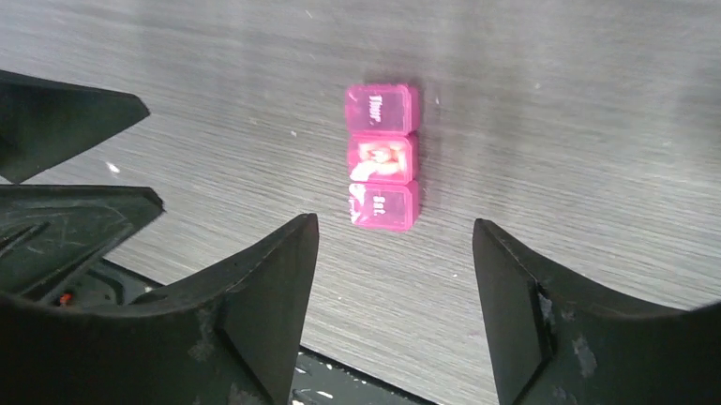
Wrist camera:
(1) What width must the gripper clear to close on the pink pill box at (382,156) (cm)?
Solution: 2.7
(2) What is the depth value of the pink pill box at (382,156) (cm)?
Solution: 23.7
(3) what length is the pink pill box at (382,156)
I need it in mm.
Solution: 42
